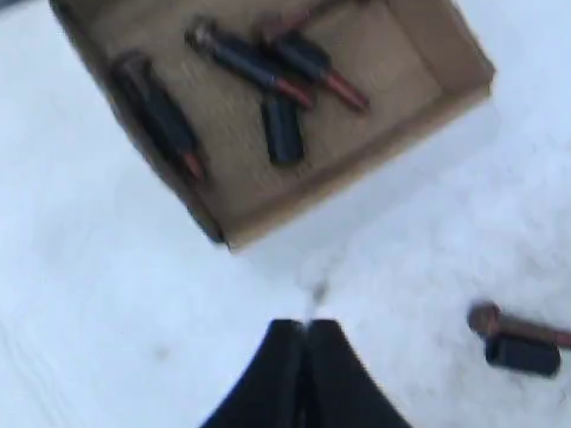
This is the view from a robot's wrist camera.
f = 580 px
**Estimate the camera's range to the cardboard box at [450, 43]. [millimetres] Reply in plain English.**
The distance between the lens and the cardboard box at [450, 43] is 291 mm.

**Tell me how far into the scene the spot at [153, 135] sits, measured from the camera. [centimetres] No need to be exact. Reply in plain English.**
The distance from the camera to the spot at [153, 135] is 29 cm.

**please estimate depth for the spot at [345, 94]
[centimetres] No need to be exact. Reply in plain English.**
Along the camera's viewing axis, the spot at [345, 94] is 30 cm out.

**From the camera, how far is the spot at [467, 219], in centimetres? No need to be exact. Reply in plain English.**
From the viewpoint of this photo, the spot at [467, 219] is 32 cm away.

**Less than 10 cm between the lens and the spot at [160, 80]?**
No

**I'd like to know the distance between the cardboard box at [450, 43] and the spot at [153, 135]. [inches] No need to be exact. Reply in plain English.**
Measured in 3D, the distance from the cardboard box at [450, 43] to the spot at [153, 135] is 6 in.

